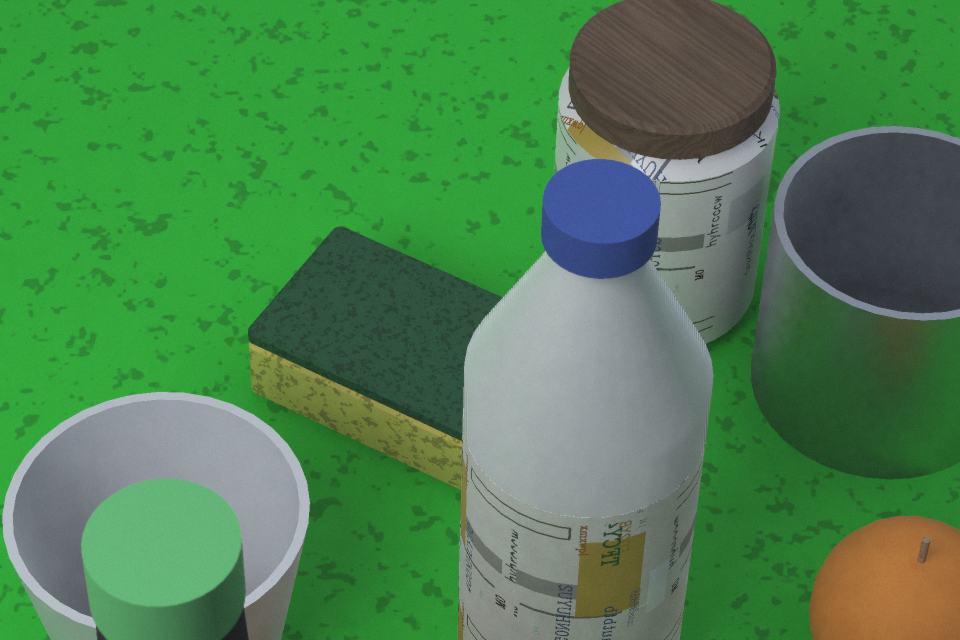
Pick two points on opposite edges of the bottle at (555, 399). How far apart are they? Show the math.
Actual span ≈ 6.6 cm
Edges: (464, 397), (709, 403)
Span in the image = √((709 − 464)² + (403 − 397)²) = 245 px
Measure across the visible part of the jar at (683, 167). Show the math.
Actual span ≈ 7.2 cm
Edges: (556, 149), (769, 180)
Span in the image = √((769 − 556)² + (180 − 149)²) = 215 px
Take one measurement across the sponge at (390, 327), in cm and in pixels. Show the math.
Actual span ≈ 6.5 cm
Edges: (343, 434), (420, 261)
Span in the image = √((420 − 343)² + (434 − 261)²) = 189 px
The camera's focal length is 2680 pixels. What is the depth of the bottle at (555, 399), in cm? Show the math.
Distance = focal length × actual span / span in the image = 2680 × 6.6 / 245 = 72.2 cm
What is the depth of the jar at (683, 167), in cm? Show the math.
Distance = focal length × actual span / span in the image = 2680 × 7.2 / 215 = 89.7 cm
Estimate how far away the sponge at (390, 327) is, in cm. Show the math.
Distance = focal length × actual span / span in the image = 2680 × 6.5 / 189 = 92.2 cm
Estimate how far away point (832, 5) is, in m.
1.06
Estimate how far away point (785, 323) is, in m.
0.88
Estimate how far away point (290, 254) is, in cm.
96.3
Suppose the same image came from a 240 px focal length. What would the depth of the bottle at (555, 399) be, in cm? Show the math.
Distance = focal length × actual span / span in the image = 240 × 6.6 / 245 = 6.5 cm
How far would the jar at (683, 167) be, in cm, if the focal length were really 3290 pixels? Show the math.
Distance = focal length × actual span / span in the image = 3290 × 7.2 / 215 = 110.2 cm
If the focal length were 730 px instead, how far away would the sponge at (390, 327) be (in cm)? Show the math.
Distance = focal length × actual span / span in the image = 730 × 6.5 / 189 = 25.1 cm
